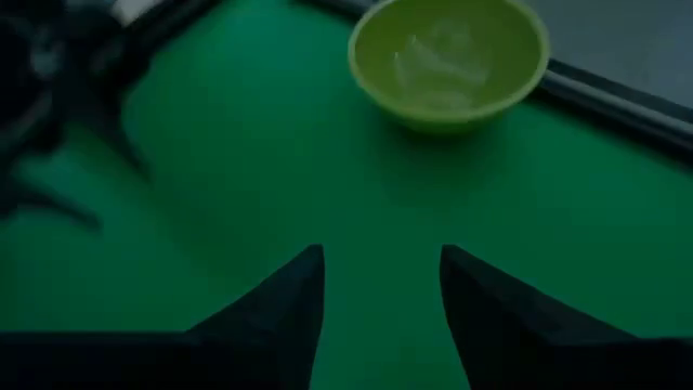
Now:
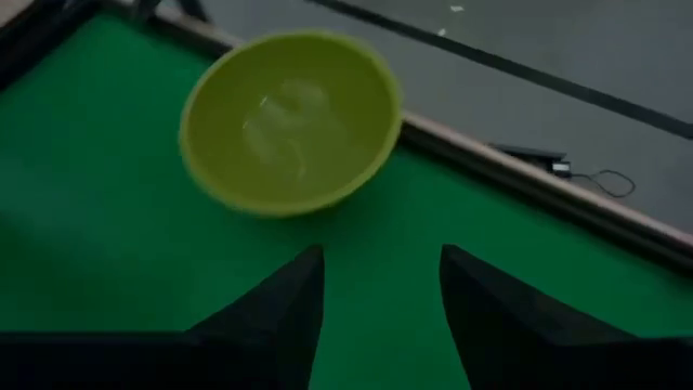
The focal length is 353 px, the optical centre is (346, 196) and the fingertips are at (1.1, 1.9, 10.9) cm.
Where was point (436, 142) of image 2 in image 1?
[579, 96]
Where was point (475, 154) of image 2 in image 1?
[617, 107]
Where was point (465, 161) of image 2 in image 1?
[607, 113]
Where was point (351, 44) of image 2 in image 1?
[511, 1]
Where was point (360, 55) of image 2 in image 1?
[517, 11]
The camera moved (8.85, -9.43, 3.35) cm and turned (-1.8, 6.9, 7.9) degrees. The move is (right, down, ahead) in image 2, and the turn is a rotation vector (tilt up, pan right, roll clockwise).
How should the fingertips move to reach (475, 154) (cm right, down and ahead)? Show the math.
Same point in image 1: (617, 107)
Lens distortion: small
With the camera's turn undone = (617, 107) rotated by (1.8, -6.9, -7.9) degrees = (543, 71)
Parallax in y = 71 − 154 = -83 px
Pixels from centre = 71 − 196 = -125 px
Depth = (focal length × move down − pixels from centre × move ahead) / parallax = (353 × (-9.43) − (-125) × 3.35) / (-83) = (-3328.79 − (-418.75)) / (-83) = -2910.04 / (-83) = 35.1 cm
Right of the camera = (x − centre x) × depth / focal length = (475 − 346) × 35.1 / 353 = 12.8 cm
Down from the camera = (y − centre y) × depth / focal length = (154 − 196) × 35.1 / 353 = -4.2 cm
From the fingertips = (right, down, depth) − fingertips = (12.8, -4.2, 35.1) − (1.1, 1.9, 10.9) = (11.7, -6.1, 24.2) cm
Between the fingers? no
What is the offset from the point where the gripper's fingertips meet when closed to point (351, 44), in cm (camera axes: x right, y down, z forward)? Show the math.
Same point in image 1: (511, 1)
Lens distortion: small
With the camera's turn undone = (511, 1) rotated by (1.8, -6.9, -7.9) degrees = (437, -23)
Parallax in x = 437 − 351 = 86 px
Pixels from centre = 437 − 346 = 91 px
Depth = (focal length × move right − pixels from centre × move ahead) / parallax = (353 × 8.85 − 91 × 3.35) / 86 = (3124.05 − 304.85) / 86 = 2819.2 / 86 = 32.8 cm
Right of the camera = (x − centre x) × depth / focal length = (351 − 346) × 32.8 / 353 = 0.5 cm
Down from the camera = (y − centre y) × depth / focal length = (44 − 196) × 32.8 / 353 = -14.1 cm
From the fingertips = (right, down, depth) − fingertips = (0.5, -14.1, 32.8) − (1.1, 1.9, 10.9) = (-0.6, -16.0, 21.9) cm
Between the fingers? no
